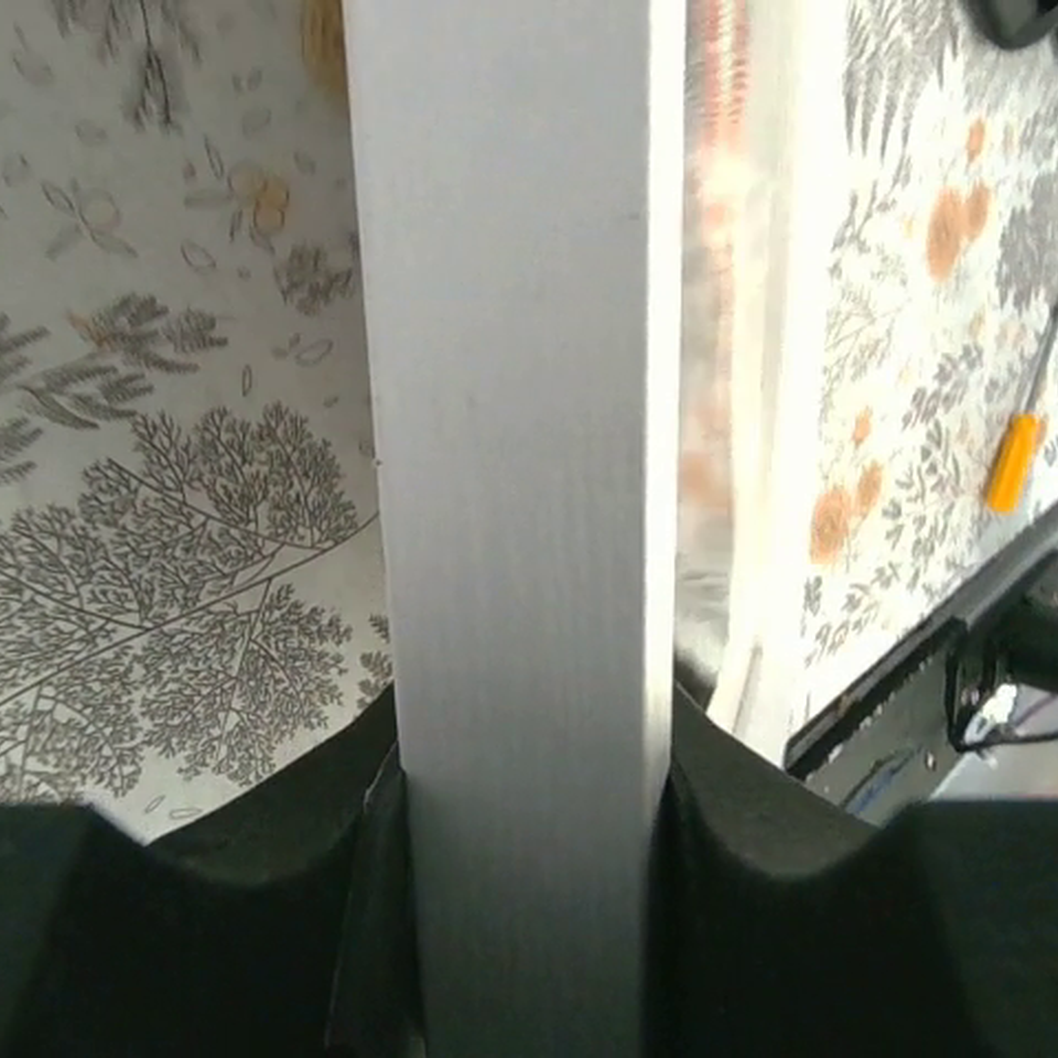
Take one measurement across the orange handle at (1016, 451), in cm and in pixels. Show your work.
Physical span ≈ 6.8 cm
Edges: (998, 513), (1027, 416)
Span in pixels = √((1027 − 998)² + (513 − 416)²) = 101 px
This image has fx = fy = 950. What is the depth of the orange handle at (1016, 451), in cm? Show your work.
Distance = focal length × physical span / span in pixels = 950 × 6.8 / 101 = 64.0 cm
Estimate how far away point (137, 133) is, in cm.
20.9
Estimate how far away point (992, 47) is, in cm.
49.6
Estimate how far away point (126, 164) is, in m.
0.21
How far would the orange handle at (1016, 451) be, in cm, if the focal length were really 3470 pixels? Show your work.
Distance = focal length × physical span / span in pixels = 3470 × 6.8 / 101 = 233.6 cm
